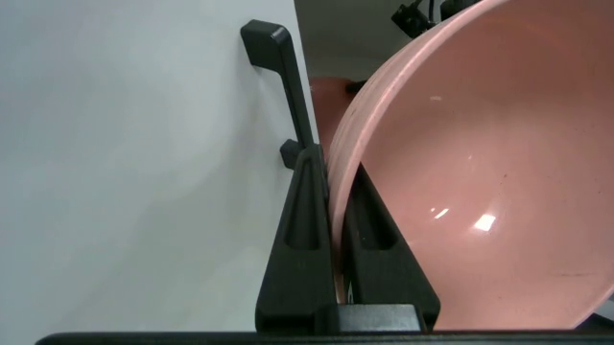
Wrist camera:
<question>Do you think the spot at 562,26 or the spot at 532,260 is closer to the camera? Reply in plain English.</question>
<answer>I'd say the spot at 562,26.</answer>
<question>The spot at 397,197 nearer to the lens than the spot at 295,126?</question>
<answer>Yes</answer>
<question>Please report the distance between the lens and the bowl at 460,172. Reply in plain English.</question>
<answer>The bowl at 460,172 sits about 17.0 centimetres away.</answer>
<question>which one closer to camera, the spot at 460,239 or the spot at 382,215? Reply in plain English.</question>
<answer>The spot at 382,215.</answer>
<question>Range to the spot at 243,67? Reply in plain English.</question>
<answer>15.4 centimetres, roughly.</answer>
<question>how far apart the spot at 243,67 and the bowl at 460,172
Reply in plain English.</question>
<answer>It comes to 12.5 centimetres.</answer>
